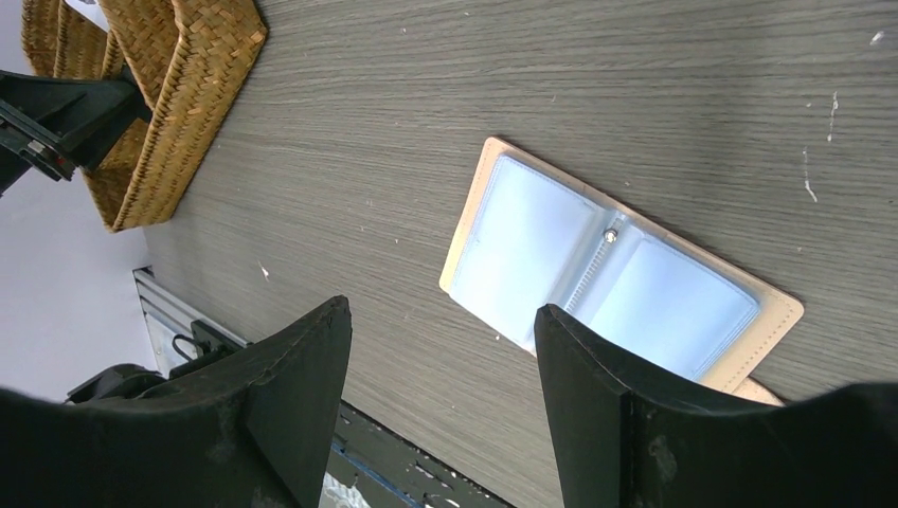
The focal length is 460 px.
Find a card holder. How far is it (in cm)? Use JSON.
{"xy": [553, 246], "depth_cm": 23.0}
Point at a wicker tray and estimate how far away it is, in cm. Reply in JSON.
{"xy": [185, 41], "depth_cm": 30.4}
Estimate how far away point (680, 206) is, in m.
0.197
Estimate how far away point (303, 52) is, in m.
0.320
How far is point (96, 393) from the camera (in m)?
0.444
